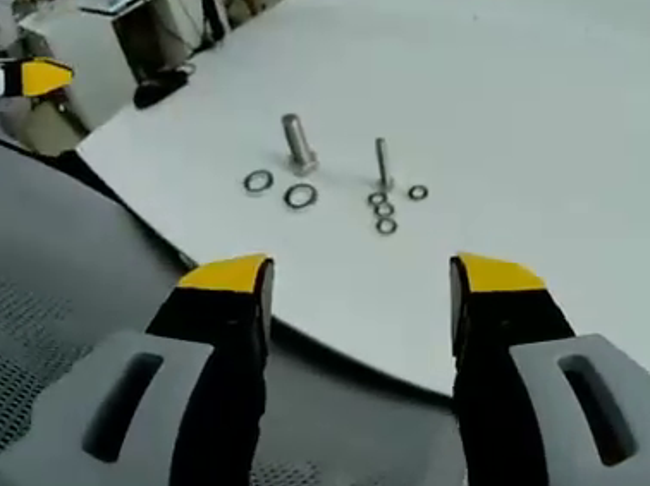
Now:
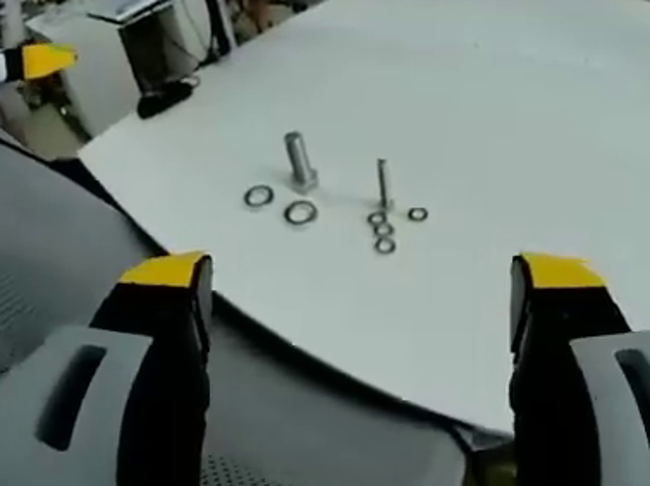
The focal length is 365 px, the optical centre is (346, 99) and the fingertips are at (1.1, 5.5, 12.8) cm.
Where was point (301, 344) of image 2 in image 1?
[299, 325]
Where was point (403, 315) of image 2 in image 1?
[405, 295]
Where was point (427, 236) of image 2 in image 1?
[427, 214]
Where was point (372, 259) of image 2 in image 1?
[373, 240]
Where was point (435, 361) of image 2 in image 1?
[437, 341]
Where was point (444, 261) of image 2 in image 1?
[445, 240]
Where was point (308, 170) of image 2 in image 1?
[307, 153]
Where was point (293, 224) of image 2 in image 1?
[293, 207]
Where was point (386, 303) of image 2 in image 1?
[388, 284]
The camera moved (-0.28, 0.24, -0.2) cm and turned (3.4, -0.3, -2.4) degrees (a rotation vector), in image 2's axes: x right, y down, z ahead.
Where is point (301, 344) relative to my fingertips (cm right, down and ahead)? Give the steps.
In image 1: (299, 325)
Lens distortion: too large to triangulate
Estimated depth ≈ 23.4 cm
Right of the camera ≈ -3.5 cm
Down from the camera ≈ 18.9 cm
From the fingertips = (right, down, depth) - fingertips = (-3.5, 18.9, 23.4) - (1.1, 5.5, 12.8) = (-4.6, 13.4, 10.6) cm
If I closed now, would that point be between the fingertips? no
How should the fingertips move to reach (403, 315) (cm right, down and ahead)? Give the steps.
In image 1: (405, 295)
Lens distortion: too large to triangulate
Estimated depth ≈ 24.7 cm
Right of the camera ≈ 4.4 cm
Down from the camera ≈ 16.9 cm
From the fingertips = (right, down, depth) - fingertips = (4.4, 16.9, 24.7) - (1.1, 5.5, 12.8) = (3.3, 11.4, 11.9) cm
If I closed now, would that point be between the fingertips? no
